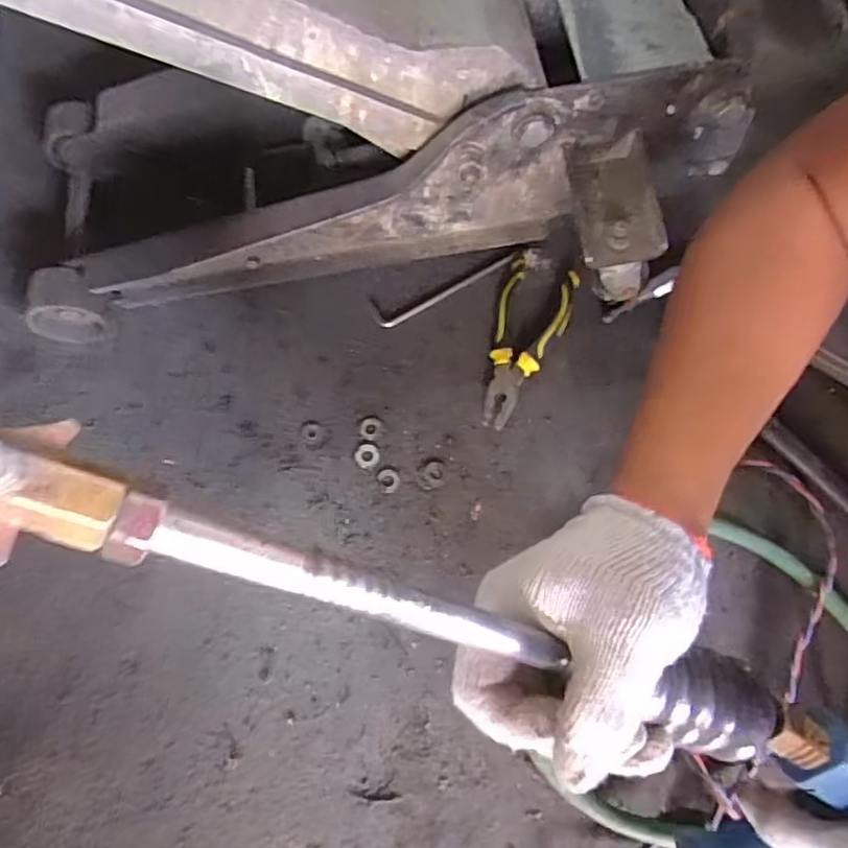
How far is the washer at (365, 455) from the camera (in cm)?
63.8
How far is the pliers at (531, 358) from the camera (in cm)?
65.9
